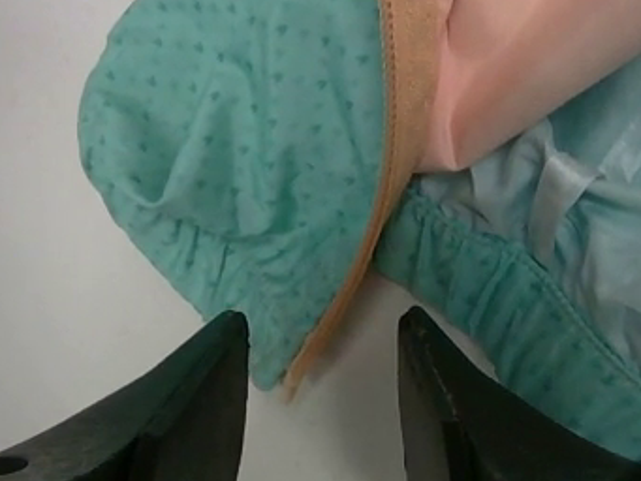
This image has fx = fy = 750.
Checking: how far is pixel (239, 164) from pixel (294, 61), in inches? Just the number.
1.0
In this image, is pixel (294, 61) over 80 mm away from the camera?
Yes.
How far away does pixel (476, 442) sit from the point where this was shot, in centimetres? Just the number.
8.2
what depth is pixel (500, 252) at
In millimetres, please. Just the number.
137
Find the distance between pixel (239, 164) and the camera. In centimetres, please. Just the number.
16.2
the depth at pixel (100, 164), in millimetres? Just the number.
174
